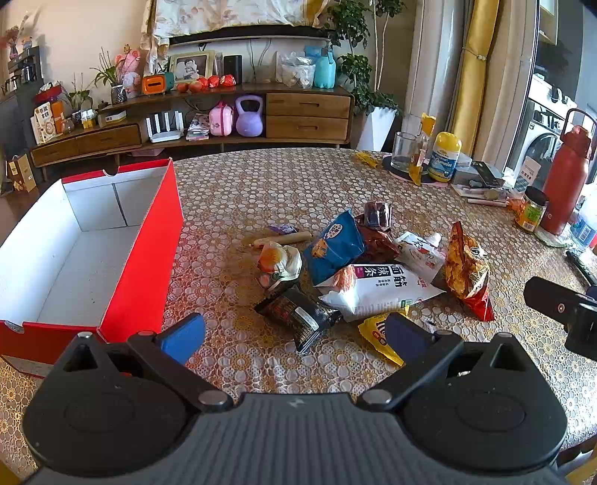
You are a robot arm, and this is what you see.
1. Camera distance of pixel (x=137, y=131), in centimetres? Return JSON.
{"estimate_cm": 148.0}
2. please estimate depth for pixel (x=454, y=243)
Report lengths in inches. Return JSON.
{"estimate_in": 11.5}
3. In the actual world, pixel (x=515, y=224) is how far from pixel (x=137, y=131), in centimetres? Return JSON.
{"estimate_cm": 194.4}
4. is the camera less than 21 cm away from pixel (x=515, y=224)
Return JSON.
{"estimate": false}
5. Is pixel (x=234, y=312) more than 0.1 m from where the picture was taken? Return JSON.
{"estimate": true}
